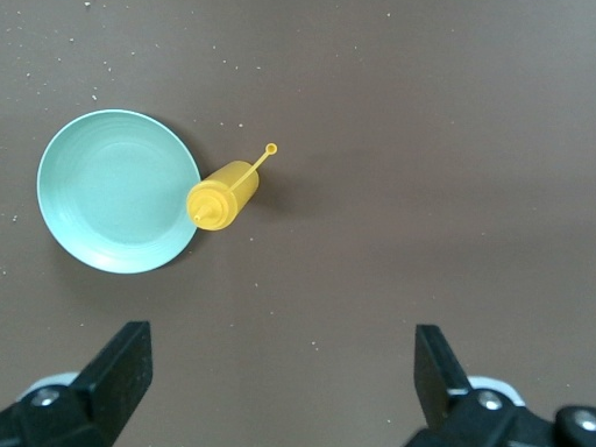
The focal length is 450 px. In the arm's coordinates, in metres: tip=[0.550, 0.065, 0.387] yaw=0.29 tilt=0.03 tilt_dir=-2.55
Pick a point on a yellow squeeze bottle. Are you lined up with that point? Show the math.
Yellow squeeze bottle: pixel (219, 197)
Spot straight below the gripper: (314, 180)
Gap right in the image ~ -0.080 m
Gap up in the image ~ 0.007 m, ignoring height (the point only appears below the landing spot because of the viewpoint)
Image right, in the arm's axes = (cos(yaw), sin(yaw)) = (cos(0.29), sin(0.29)) = (0.958, 0.286)
Image up, in the arm's axes = (-sin(yaw), cos(yaw)) = (-0.286, 0.958)
Move = gap right * image right + gap up * image up = -0.080 * (0.958, 0.286) + 0.007 * (-0.286, 0.958) = (-0.079, -0.016) m
Goal = tip + move = (0.550, 0.065) + (-0.079, -0.016) = (0.471, 0.049) m
Distance to move = sqrt((-0.079)**2 + (-0.016)**2) = 0.081 m
Lined up (within 0.02 m)? 0.081 >= 0.02, so no
